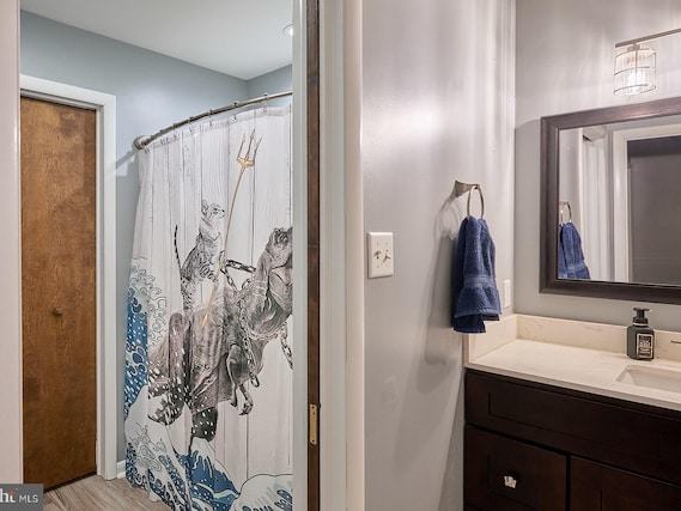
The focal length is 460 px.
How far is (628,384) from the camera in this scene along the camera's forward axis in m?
1.39

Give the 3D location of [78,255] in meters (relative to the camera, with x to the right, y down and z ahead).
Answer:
(-1.39, 0.00, 2.44)

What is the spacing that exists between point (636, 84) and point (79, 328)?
2762 millimetres

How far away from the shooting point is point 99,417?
8.28ft

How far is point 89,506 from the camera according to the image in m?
2.28

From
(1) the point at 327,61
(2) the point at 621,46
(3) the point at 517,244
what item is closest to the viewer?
(1) the point at 327,61

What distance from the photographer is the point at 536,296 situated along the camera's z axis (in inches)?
75.4

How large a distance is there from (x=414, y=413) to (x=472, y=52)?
1202 mm

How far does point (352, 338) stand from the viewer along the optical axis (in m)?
1.06

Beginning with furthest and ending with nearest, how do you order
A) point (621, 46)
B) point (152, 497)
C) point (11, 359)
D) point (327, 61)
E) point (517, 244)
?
point (152, 497) > point (517, 244) > point (621, 46) > point (327, 61) > point (11, 359)

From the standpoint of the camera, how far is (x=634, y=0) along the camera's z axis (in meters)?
1.66

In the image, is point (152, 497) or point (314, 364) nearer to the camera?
point (314, 364)

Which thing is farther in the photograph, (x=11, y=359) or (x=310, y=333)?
(x=310, y=333)

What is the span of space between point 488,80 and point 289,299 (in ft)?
3.63

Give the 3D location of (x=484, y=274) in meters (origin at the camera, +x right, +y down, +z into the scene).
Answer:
(0.43, 0.06, 1.37)

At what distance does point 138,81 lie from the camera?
2598mm

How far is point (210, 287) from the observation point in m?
2.03

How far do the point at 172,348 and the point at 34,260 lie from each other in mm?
819

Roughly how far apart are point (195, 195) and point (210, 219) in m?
0.17

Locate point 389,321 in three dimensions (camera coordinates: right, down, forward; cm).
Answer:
(13, 17, 119)

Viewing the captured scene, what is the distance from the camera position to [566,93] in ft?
5.94

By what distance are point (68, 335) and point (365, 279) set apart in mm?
2012

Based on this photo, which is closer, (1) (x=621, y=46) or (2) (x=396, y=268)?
(2) (x=396, y=268)
